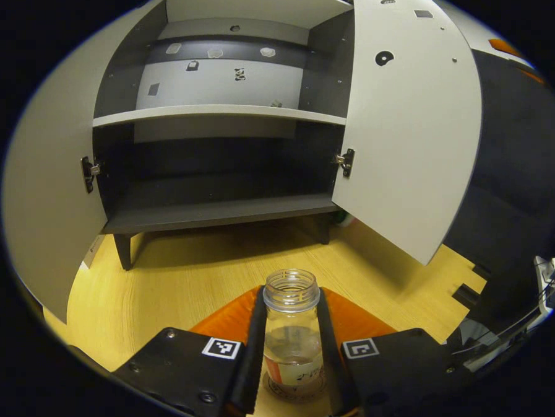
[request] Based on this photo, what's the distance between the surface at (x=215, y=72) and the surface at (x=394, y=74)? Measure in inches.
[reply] About 17.8 inches apart.
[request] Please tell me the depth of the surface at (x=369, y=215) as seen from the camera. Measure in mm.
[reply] Estimated at 302 millimeters.
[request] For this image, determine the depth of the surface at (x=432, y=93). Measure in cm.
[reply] 15.3 centimeters from the camera.
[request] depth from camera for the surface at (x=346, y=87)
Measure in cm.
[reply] Close to 32.2 centimeters.
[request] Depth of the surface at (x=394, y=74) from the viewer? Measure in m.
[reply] That's 0.197 meters.
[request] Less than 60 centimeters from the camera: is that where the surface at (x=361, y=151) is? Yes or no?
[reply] Yes
